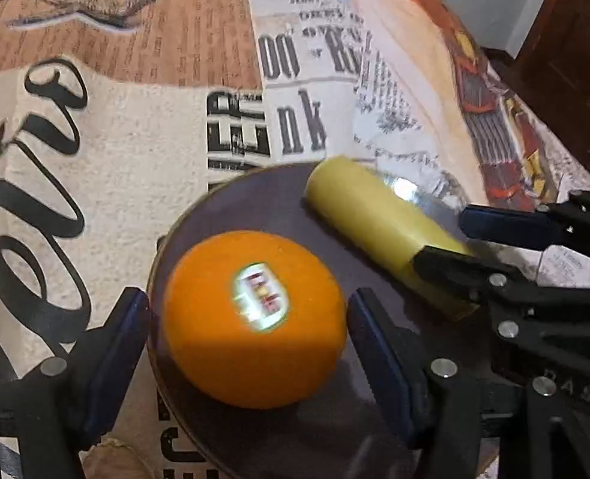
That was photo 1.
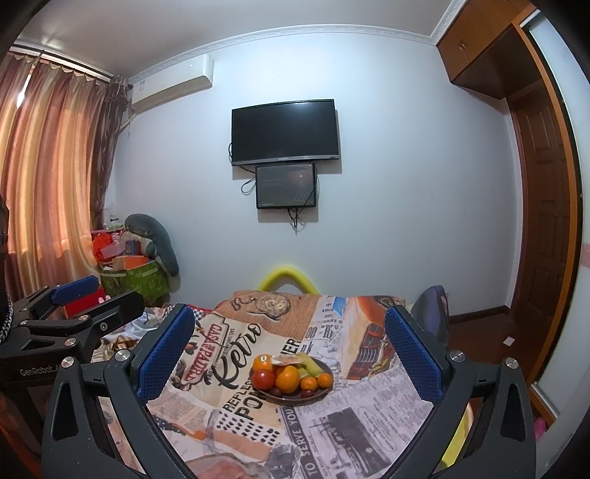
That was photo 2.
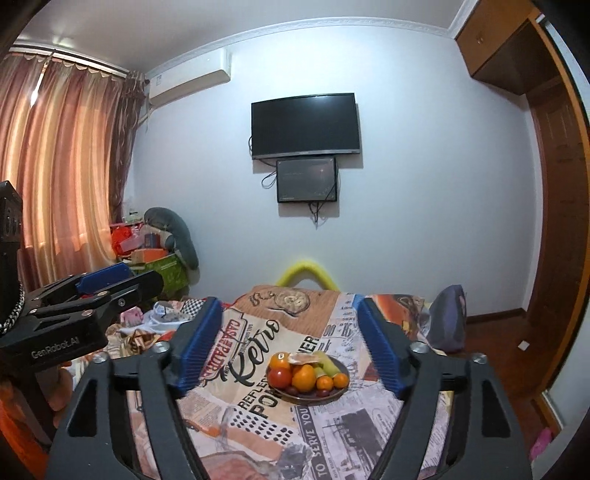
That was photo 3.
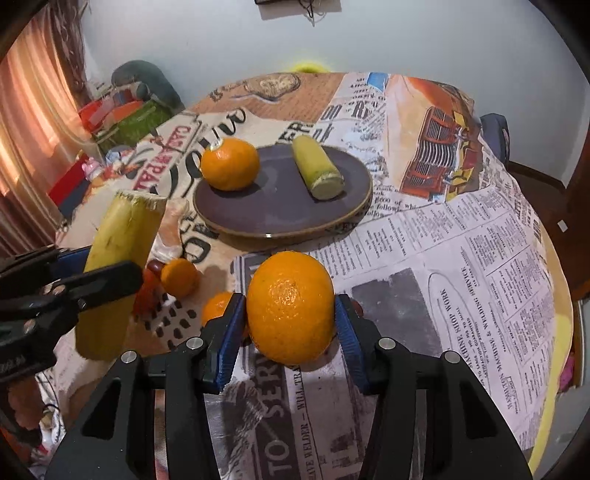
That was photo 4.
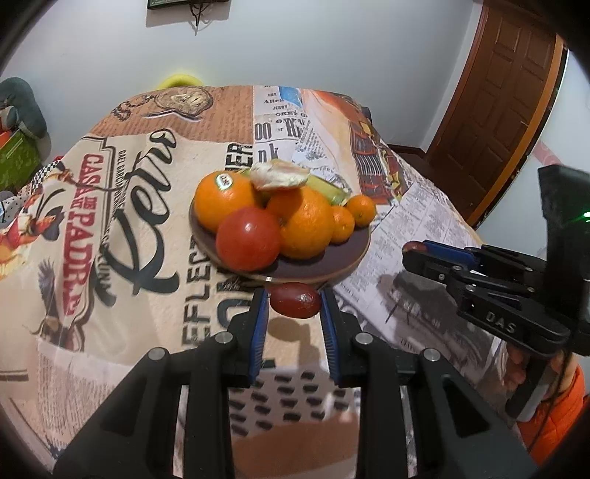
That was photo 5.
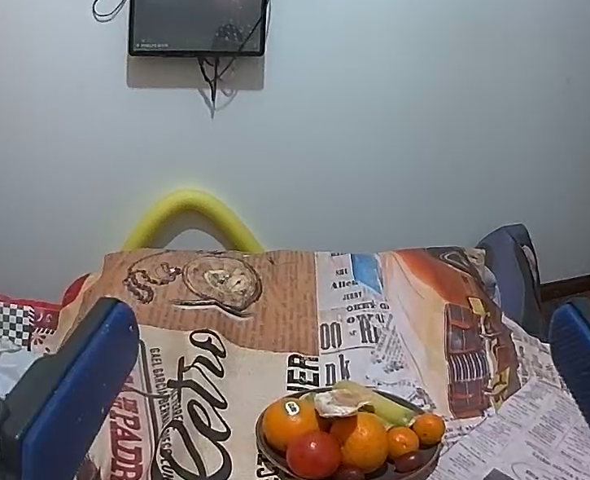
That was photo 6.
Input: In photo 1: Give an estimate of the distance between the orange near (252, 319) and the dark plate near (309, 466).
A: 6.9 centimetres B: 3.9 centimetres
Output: A
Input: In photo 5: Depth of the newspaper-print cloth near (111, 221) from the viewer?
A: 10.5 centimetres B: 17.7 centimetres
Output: B
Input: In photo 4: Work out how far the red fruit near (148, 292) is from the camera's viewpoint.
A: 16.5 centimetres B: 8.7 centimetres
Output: A
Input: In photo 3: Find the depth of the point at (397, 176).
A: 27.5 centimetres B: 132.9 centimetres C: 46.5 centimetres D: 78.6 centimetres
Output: B
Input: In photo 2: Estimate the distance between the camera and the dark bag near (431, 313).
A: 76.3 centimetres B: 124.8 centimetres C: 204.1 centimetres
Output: B
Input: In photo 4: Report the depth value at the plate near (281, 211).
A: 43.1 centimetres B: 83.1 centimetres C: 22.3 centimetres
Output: C
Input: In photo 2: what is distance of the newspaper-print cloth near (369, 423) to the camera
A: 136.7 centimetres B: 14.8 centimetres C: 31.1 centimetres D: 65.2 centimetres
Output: C
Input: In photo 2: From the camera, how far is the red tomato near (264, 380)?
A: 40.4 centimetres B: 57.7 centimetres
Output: A
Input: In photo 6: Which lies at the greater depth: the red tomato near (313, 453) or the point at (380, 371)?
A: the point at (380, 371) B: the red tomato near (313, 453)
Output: A
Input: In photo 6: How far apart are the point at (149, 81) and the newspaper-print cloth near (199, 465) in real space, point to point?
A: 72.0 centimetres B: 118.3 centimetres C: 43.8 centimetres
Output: B
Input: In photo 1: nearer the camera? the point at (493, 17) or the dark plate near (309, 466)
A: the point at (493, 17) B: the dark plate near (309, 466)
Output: B
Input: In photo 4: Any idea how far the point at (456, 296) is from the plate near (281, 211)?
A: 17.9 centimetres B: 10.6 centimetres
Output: A
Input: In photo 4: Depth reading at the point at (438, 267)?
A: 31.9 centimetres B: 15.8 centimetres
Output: B
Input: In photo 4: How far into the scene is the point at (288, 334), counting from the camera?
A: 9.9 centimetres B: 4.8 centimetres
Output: A
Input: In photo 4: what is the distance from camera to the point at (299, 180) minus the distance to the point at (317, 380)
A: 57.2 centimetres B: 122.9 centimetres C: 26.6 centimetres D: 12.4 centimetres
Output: D
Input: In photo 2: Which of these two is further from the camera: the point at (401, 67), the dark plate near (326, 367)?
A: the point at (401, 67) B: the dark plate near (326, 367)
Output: A
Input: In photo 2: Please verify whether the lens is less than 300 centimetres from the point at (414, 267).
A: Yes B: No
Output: A
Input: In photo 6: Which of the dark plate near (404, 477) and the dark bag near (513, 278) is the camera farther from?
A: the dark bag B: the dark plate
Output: A
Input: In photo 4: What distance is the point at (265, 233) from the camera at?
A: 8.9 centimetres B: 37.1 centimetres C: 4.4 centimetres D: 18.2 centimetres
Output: D
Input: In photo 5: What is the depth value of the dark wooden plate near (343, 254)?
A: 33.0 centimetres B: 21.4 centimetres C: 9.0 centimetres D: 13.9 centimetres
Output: B
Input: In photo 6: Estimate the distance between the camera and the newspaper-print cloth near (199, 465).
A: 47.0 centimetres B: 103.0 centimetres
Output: A
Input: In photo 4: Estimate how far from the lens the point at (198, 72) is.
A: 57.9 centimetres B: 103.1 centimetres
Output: B
